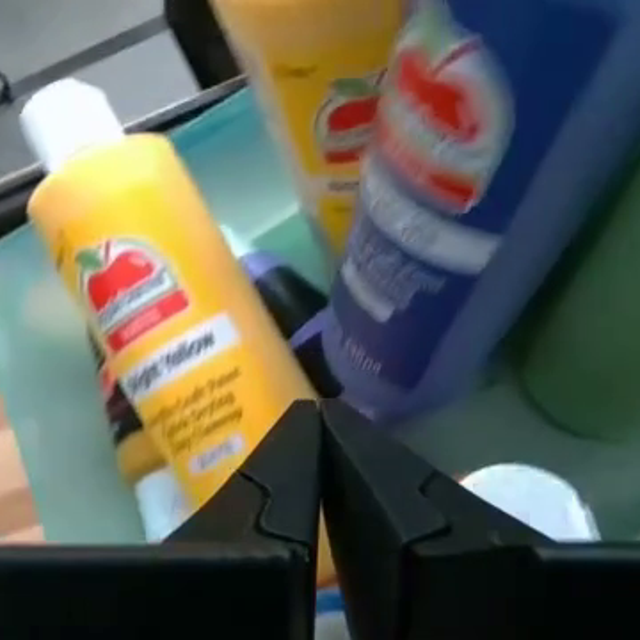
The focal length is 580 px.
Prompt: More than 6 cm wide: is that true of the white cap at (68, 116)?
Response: no

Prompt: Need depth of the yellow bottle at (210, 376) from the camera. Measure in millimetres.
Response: 154 mm.

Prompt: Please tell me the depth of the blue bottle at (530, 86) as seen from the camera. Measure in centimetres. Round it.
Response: I'd estimate 9 cm.

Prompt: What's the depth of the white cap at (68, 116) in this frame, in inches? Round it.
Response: Close to 7 in.

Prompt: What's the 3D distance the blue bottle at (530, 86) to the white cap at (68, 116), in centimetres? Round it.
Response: About 13 cm.

